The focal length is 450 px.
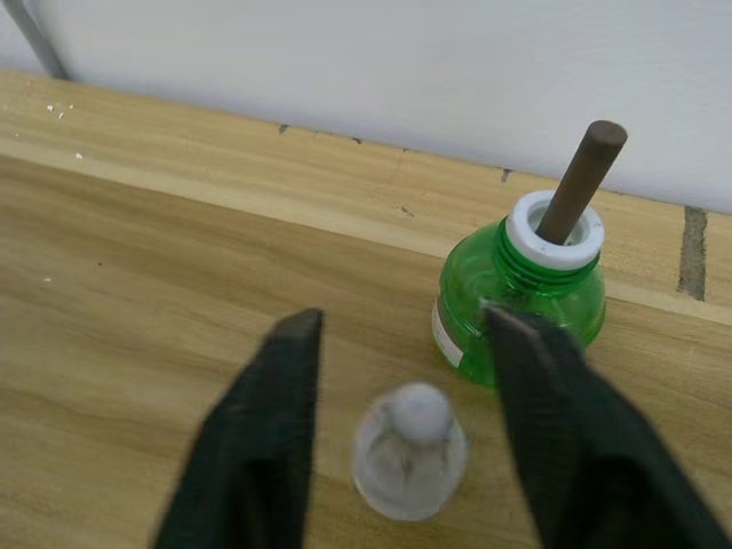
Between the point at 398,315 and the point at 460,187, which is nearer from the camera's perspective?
the point at 398,315

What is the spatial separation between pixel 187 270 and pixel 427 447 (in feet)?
0.337

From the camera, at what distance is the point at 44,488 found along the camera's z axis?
0.116 m

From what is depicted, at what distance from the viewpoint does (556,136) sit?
0.570 ft

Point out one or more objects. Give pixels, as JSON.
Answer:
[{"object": "small clear cap", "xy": [407, 450]}]

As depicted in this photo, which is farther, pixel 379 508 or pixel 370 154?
pixel 370 154

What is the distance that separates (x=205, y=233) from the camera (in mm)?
166

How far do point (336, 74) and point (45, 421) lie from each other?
0.156m

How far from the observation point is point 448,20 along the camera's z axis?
0.499ft

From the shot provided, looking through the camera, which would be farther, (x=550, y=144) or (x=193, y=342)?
(x=550, y=144)

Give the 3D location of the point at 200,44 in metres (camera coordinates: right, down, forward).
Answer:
(-0.071, -0.097, 0.190)

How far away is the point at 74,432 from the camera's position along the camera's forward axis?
12.4 cm

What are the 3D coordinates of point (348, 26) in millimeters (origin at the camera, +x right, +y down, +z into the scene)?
(-6, -90, 164)

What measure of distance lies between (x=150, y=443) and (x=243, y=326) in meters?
0.042

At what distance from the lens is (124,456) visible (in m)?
0.121

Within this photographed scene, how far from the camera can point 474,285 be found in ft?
0.377

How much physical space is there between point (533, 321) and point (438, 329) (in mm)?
49

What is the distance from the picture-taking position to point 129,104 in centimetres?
20.8
